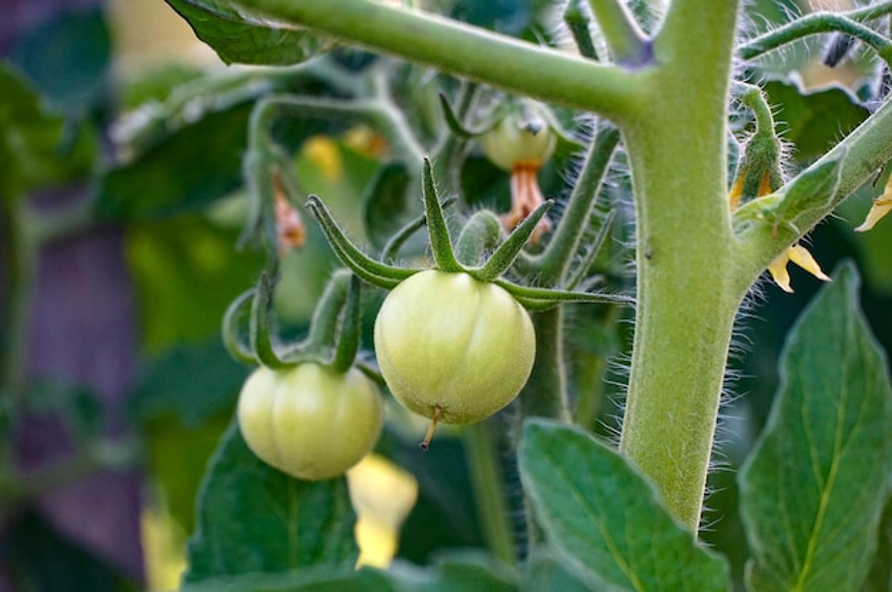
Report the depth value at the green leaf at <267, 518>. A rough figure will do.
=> Approximately 328 mm.
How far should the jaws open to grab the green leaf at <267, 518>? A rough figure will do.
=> 29 mm wide.
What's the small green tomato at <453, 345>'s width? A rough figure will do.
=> That'd be about 25 mm.
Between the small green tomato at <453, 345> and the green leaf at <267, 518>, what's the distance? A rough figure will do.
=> 75 mm
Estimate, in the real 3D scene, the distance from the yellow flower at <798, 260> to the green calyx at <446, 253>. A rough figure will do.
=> Around 55 mm, point to point.
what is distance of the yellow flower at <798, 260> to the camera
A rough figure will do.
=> The yellow flower at <798, 260> sits about 278 mm away.
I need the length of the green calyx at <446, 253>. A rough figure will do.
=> Probably 51 mm.
